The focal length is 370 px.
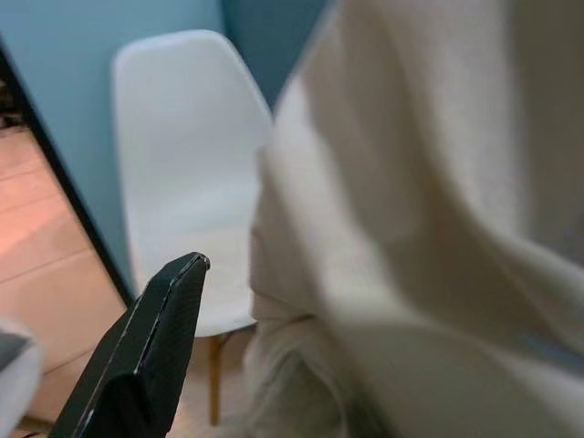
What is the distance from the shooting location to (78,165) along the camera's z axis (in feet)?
2.88

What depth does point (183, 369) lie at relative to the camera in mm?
92

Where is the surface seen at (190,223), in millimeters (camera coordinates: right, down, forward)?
(-248, 18, 886)

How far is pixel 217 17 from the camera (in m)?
0.88

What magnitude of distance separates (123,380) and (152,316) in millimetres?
15

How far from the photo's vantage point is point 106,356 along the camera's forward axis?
73 millimetres

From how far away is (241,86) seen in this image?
896 millimetres

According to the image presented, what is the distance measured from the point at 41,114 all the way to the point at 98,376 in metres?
0.93

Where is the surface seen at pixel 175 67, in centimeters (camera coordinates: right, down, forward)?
(-27.2, -33.5, 85.3)

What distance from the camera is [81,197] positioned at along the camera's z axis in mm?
916

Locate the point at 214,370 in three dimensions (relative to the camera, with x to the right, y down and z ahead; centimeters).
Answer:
(-20.0, 38.5, 93.0)

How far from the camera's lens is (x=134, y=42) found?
0.83 metres

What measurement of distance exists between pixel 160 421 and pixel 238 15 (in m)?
0.90

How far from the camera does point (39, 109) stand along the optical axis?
79.9 cm

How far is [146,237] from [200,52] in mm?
446

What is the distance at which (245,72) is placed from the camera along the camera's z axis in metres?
0.89
